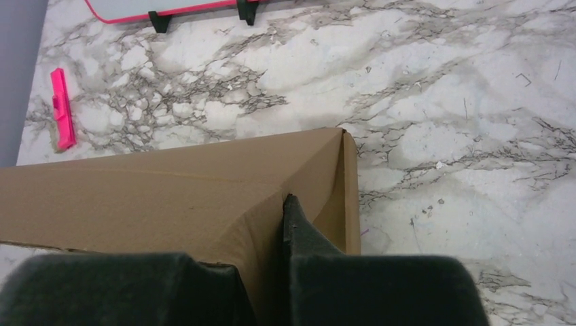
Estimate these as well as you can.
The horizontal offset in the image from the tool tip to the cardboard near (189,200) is 3.4 cm left.
